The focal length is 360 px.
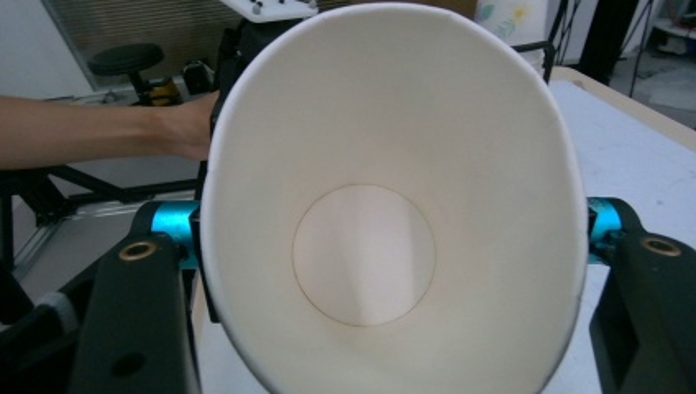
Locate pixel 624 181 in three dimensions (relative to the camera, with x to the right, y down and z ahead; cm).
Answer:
(27.3, -1.6, 34.8)

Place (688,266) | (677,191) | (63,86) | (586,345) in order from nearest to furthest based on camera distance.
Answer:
1. (688,266)
2. (586,345)
3. (677,191)
4. (63,86)

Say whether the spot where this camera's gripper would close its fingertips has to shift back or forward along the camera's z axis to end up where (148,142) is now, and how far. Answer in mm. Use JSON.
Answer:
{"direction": "forward", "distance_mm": 211}

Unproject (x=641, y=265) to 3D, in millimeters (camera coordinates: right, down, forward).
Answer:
(54, 12, 65)

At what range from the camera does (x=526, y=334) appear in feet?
0.249

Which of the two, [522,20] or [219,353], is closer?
[219,353]

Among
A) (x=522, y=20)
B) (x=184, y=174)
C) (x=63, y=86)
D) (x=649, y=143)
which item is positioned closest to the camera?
(x=522, y=20)

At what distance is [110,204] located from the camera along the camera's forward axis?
1.571m

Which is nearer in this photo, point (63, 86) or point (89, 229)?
point (89, 229)

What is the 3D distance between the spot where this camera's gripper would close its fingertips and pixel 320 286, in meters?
0.032

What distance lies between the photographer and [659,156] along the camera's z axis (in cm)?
36.9

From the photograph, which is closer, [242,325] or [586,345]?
[242,325]

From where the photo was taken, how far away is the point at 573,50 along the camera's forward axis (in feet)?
4.258

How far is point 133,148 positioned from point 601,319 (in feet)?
1.196

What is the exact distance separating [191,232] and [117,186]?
1942mm

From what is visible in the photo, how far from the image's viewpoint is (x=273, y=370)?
65mm

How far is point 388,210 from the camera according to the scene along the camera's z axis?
0.133 metres

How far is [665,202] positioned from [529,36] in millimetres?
194

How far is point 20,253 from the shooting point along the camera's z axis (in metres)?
1.358

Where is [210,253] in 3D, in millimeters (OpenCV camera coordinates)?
(-26, 11, 68)

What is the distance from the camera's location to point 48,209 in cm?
149.7

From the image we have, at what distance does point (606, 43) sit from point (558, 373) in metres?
1.403

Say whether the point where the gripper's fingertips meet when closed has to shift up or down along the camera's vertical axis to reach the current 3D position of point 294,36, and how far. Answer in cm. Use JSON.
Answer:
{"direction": "up", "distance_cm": 4.3}

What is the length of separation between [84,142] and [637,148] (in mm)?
560

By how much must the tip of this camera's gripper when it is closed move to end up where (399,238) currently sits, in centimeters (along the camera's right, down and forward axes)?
(1.0, 0.7, 1.8)

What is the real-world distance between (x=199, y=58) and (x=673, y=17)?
114.29 inches

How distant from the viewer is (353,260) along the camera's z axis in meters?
0.129
